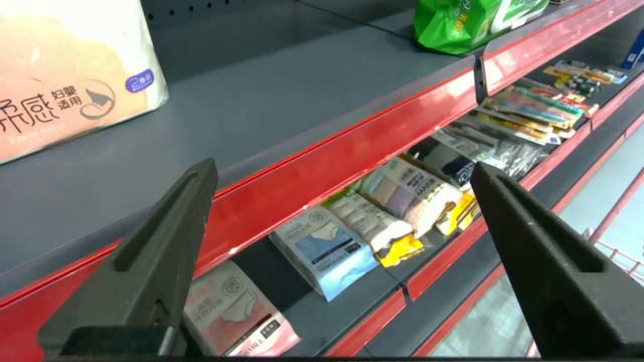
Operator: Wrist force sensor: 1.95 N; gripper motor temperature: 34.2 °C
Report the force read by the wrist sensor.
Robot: 1.95 N
Operator: Point (374, 174) from the point near (69, 69), distance (m)? Roughly is fine.
Robot: 0.60 m
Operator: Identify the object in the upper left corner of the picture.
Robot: It is a pale, soft-looking plastic package with Chinese characters printed on it.
Operator: Along the viewing direction, how far away is point (374, 174) (m)? Roughly is fine.
Robot: 0.74 m
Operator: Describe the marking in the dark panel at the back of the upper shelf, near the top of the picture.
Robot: Rows of small round holes
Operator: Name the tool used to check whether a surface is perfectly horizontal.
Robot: A spirit level
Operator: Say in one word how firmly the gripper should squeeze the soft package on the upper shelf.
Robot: Gently
Operator: between point (378, 172) and point (148, 126) which is further from camera
Robot: Point (378, 172)
Operator: depth of the point near (69, 69)
I need it in m. Roughly is fine.
Robot: 0.22 m
